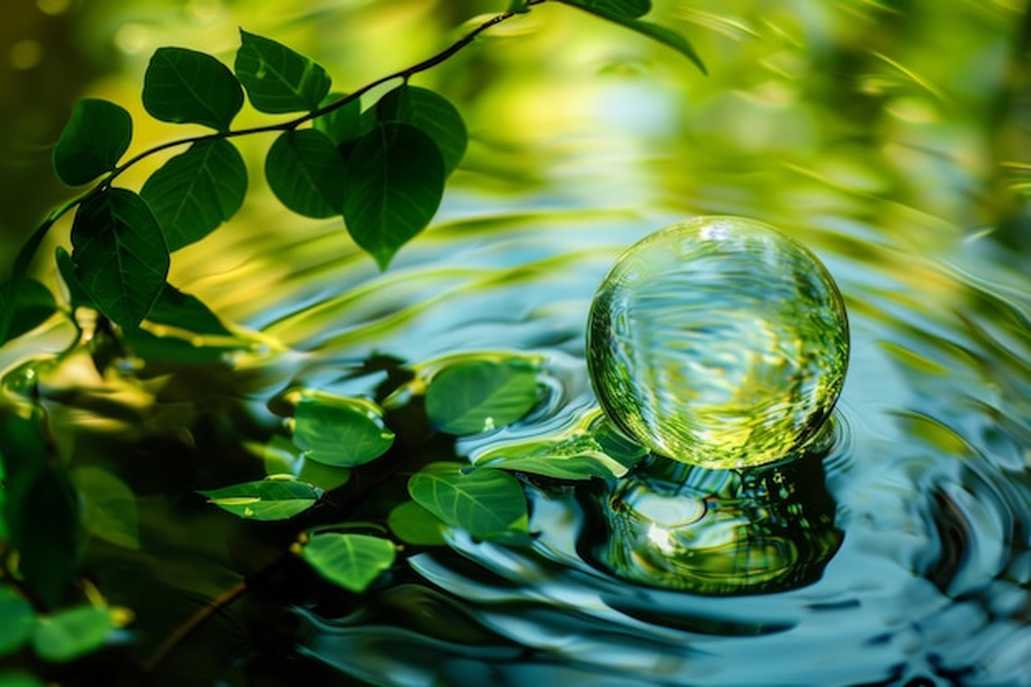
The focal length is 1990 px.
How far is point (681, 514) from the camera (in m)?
0.610
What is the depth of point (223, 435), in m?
0.656
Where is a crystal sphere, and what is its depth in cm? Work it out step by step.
Pixel: (718, 343)
Edge pixels: (590, 323), (847, 363)
Size in the image = sqrt((847 - 590)^2 + (363 - 323)^2) = 260 px
Actual size: about 8.0 cm
Depth = focal length * actual size / size in the image = 1990 * 8.0 / 260 = 61.2 cm
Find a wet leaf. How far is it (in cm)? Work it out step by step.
Pixel: (391, 188)
Edge pixels: (376, 261), (407, 126)
Size in the image = sqrt((407 - 376)^2 + (261 - 126)^2) = 139 px
Actual size: about 4.4 cm
Depth = focal length * actual size / size in the image = 1990 * 4.4 / 139 = 63.0 cm
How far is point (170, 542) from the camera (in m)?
0.602
